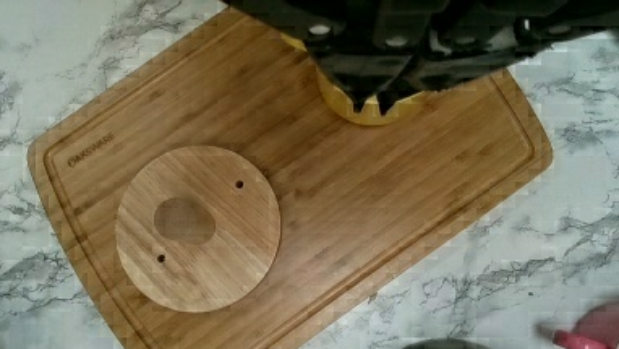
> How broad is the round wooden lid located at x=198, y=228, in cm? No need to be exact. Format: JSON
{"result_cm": 14}
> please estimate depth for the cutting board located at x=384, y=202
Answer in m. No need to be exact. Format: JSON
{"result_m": 0.45}
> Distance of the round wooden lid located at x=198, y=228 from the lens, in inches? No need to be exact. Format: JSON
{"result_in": 15}
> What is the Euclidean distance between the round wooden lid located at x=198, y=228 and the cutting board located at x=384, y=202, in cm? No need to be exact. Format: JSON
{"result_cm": 17}
